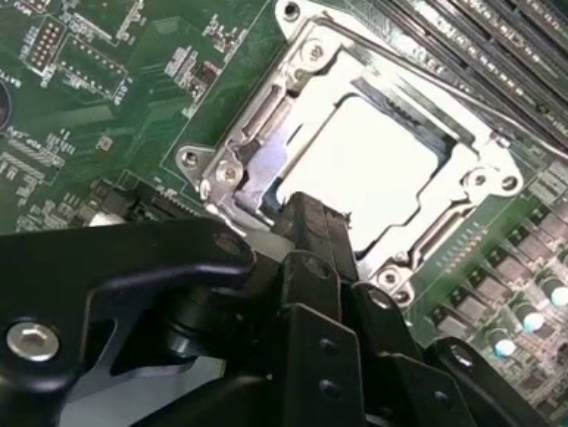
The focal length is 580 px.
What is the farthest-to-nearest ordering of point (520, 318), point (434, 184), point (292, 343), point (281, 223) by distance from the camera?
point (520, 318), point (434, 184), point (281, 223), point (292, 343)

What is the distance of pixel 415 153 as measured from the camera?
0.629ft

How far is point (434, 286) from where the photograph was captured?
222 mm

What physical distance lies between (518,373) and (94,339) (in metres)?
0.205

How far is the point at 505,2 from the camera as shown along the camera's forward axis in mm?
179

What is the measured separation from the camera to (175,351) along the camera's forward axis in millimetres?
107

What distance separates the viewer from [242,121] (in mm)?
189

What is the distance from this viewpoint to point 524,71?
0.189 meters

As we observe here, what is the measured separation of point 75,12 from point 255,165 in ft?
0.233

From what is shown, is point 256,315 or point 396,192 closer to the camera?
point 256,315

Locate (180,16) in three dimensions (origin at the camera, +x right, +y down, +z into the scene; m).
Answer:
(-0.031, -0.059, 0.179)

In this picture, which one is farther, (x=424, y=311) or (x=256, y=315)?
(x=424, y=311)

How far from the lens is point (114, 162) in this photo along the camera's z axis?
0.645 feet

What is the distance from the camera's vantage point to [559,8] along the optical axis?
18.1 cm

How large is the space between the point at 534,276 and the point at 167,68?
0.154 m

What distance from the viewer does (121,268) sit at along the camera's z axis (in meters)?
0.090

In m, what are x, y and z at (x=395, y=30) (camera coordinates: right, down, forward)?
(0.034, -0.055, 0.182)

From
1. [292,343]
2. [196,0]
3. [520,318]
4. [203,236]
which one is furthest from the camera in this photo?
[520,318]

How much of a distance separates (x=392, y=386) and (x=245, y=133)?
0.366ft

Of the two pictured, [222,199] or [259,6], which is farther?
[222,199]

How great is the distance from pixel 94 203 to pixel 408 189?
107 millimetres

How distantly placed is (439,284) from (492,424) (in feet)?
0.404

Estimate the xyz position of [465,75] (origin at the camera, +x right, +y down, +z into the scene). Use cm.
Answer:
(5.7, -4.3, 18.8)
